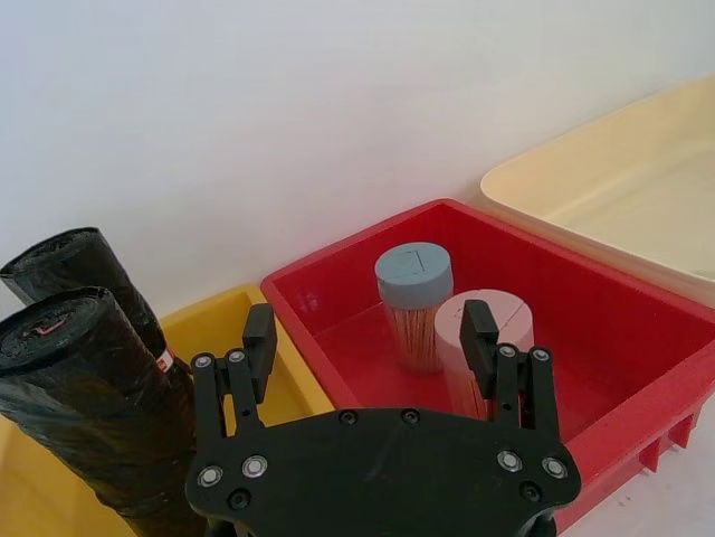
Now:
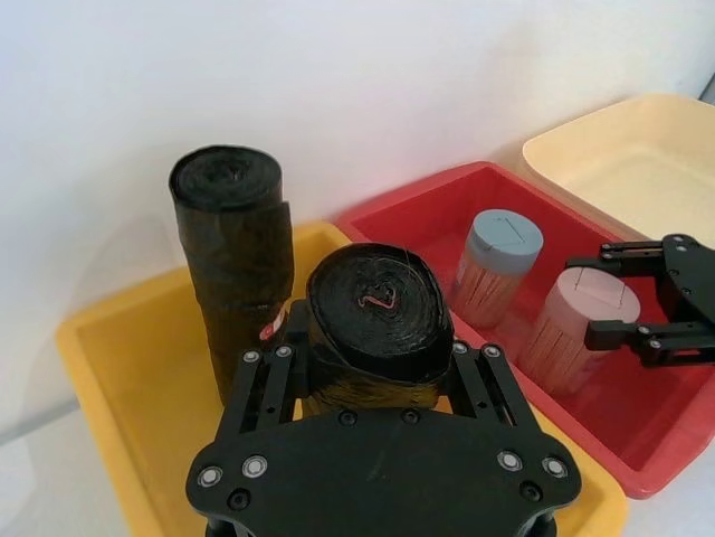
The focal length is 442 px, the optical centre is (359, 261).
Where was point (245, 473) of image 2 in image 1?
on the gripper
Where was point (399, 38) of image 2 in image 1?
[266, 109]
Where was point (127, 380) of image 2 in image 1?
hidden
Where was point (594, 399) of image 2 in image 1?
hidden
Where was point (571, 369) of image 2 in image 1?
[478, 410]
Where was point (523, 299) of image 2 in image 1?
hidden
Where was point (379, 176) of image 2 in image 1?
[305, 234]
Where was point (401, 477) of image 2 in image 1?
on the gripper
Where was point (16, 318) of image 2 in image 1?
out of view
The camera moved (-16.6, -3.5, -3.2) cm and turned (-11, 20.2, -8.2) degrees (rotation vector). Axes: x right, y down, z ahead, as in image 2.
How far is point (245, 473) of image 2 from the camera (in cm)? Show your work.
In image 1: it moves with the camera, so can't triangulate
Depth by eye ~ 9.5 cm
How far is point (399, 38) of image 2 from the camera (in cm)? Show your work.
In image 1: (266, 109)
Lens distortion: small
Corrected for the turn = (266, 109) rotated by (11, -20.2, 8.2) degrees = (99, -56)
Shift in x = 99 - 399 = -300 px
Pixels from centre = 99 - 359 = -260 px
Depth = (focal length * move right - pixels from centre * move ahead) / shift = (442 * (-16.6) - (-260) * (-3.2)) / (-300) = (-7337.2 - 832) / (-300) = -8169.2 / (-300) = 27.2 cm
